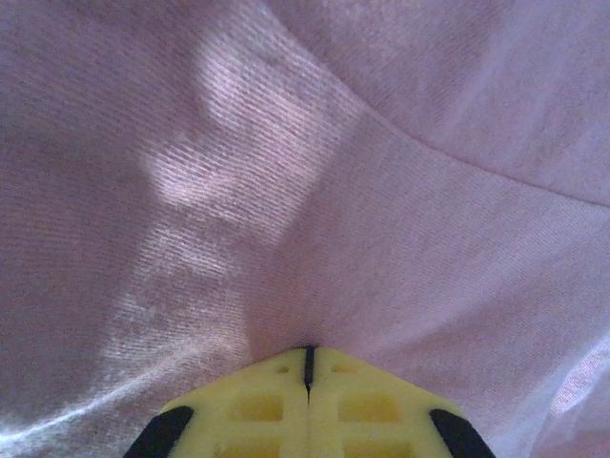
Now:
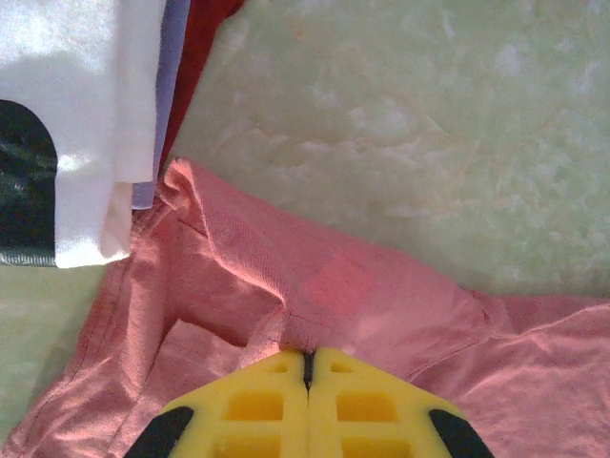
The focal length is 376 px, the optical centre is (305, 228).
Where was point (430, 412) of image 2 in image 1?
on the gripper
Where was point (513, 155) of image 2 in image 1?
out of view
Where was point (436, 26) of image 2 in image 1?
out of view
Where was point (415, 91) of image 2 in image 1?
out of view
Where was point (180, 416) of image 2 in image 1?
on the gripper
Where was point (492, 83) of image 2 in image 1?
out of view
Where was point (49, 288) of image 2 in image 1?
out of view
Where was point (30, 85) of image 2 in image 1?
out of view
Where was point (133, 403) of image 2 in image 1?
out of view
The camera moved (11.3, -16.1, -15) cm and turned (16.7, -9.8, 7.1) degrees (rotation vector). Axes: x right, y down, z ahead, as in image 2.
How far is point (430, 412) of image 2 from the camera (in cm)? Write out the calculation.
Same point in image 1: it moves with the camera, so can't triangulate
Estimated depth: about 6.3 cm
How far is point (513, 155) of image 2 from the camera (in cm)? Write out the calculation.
Same point in image 1: out of view, so can't triangulate
Estimated depth: about 26.1 cm
